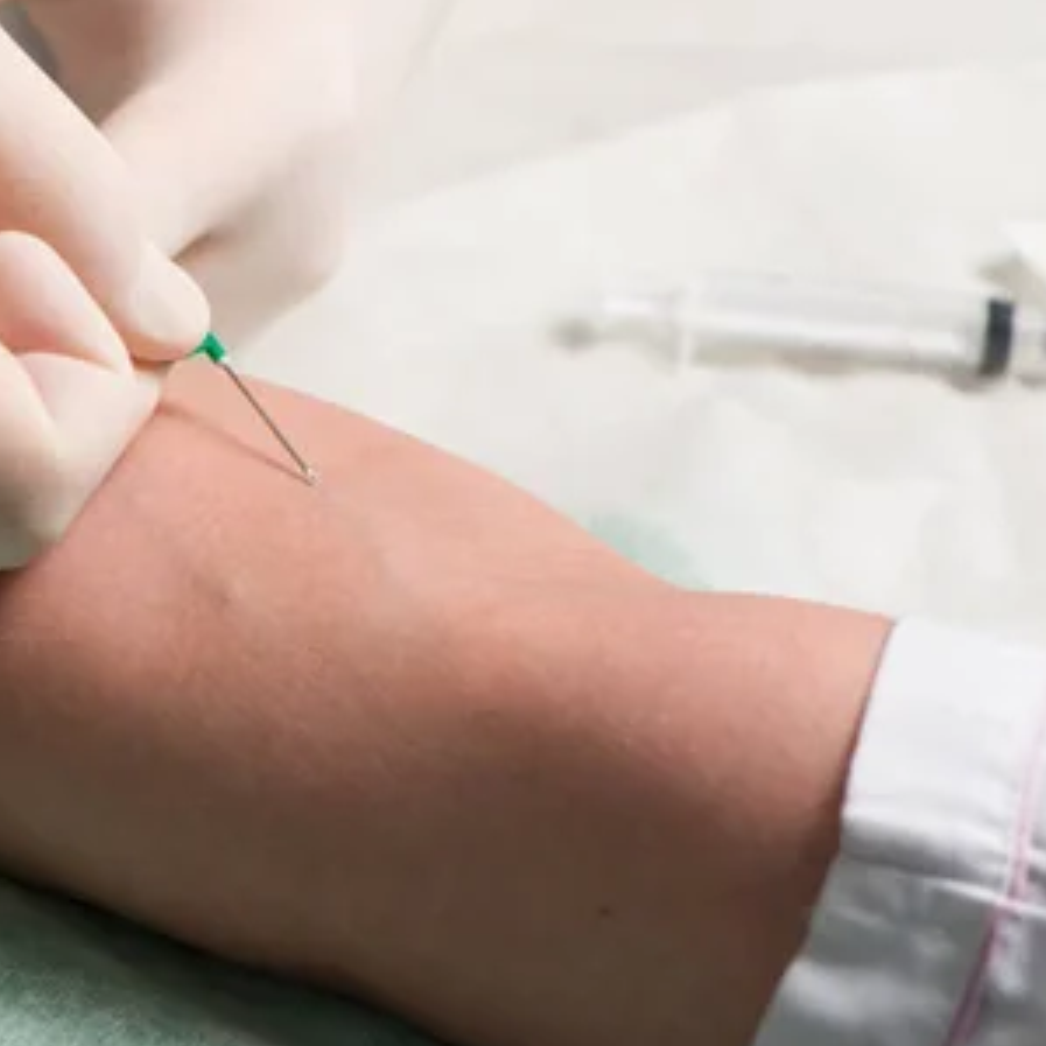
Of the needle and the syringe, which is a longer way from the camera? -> syringe
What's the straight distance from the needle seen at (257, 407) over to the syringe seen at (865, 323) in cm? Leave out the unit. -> 16.4
